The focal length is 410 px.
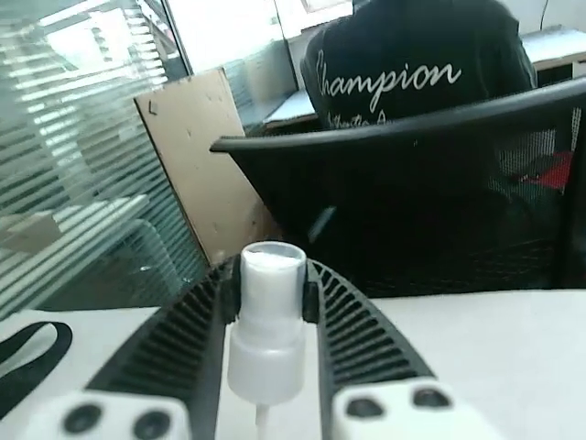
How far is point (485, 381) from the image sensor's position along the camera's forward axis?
37.4 cm

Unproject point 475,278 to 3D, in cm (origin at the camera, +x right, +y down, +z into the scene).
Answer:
(25.6, 8.5, 61.0)

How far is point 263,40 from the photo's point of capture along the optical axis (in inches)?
64.88

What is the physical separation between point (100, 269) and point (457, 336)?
79.4 cm

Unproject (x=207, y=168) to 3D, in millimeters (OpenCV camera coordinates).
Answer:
(-255, -141, 1115)

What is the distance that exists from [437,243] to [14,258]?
75.2 centimetres

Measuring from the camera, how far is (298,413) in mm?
403

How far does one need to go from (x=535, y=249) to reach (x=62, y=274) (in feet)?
2.83

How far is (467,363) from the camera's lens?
0.40 metres

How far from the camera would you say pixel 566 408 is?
0.33 meters

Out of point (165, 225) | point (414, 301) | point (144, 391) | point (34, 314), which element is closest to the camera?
point (144, 391)

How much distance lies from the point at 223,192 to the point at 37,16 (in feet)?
1.88

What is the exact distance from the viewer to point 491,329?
1.406 feet

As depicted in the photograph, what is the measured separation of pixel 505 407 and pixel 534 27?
165.4 centimetres

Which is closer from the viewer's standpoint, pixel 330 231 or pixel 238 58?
pixel 330 231

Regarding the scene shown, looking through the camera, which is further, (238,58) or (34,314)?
(238,58)

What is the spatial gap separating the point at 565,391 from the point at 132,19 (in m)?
1.16

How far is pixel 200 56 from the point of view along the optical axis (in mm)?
1287

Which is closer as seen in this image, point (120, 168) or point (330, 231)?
point (330, 231)

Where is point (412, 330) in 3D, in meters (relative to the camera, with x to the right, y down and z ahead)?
(0.124, 0.123, 0.462)

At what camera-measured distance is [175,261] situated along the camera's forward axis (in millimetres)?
1139

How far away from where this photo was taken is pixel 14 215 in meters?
0.77

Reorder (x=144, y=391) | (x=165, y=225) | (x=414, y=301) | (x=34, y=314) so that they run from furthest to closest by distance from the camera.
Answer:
1. (x=165, y=225)
2. (x=34, y=314)
3. (x=414, y=301)
4. (x=144, y=391)
